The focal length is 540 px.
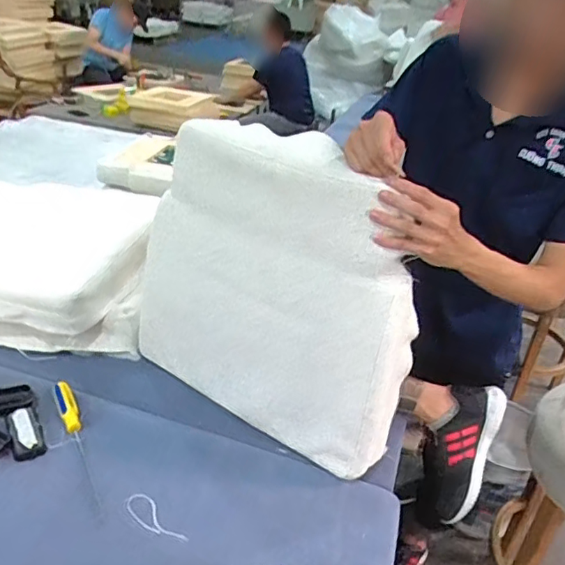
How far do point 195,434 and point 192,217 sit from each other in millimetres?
399

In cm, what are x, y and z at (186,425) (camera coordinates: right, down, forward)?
(-18.0, 26.9, 101.7)

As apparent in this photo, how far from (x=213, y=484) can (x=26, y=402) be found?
0.391 metres

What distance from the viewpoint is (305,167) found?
2.603 feet

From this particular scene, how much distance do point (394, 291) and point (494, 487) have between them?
43.19 inches

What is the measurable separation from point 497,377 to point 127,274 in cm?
84.9

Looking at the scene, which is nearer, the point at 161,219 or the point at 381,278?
the point at 381,278

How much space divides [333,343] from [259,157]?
0.302 metres

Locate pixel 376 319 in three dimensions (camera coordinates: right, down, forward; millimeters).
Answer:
(137, 54, 791)

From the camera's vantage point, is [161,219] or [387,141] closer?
[387,141]

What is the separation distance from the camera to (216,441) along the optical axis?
0.989 m

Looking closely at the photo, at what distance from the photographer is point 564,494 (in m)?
1.089

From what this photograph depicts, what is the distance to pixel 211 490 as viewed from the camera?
34.98 inches

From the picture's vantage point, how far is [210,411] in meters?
1.044

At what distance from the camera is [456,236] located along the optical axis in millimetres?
749

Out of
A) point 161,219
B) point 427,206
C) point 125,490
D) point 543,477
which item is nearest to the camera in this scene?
point 427,206

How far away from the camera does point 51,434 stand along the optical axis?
0.946m

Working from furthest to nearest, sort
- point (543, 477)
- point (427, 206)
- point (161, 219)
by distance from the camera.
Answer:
point (543, 477) → point (161, 219) → point (427, 206)

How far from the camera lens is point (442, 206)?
0.726 meters

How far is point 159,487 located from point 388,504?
38.0cm

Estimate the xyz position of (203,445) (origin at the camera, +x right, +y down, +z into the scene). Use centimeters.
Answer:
(-14.3, 29.3, 97.6)

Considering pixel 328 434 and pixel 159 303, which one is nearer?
pixel 328 434

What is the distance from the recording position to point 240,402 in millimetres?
992
